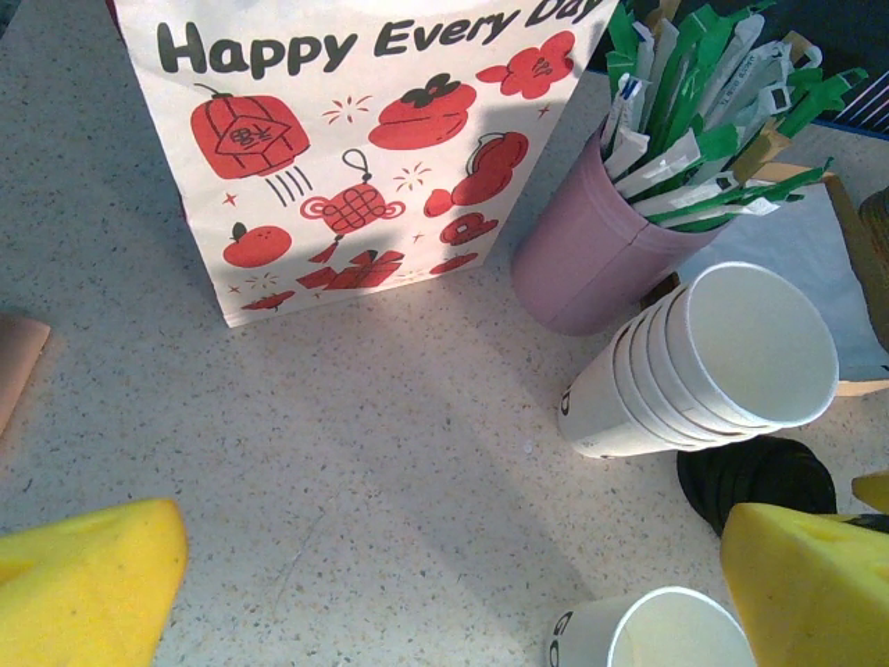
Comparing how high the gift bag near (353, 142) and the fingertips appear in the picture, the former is higher.
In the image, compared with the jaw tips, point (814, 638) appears lower.
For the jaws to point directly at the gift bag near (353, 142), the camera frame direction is up.
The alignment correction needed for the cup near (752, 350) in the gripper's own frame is 6.7in to the right and 2.9in down.
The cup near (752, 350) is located 10.8in from the end effector's fingertips.
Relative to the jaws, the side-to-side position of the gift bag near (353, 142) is 1.9in to the left.
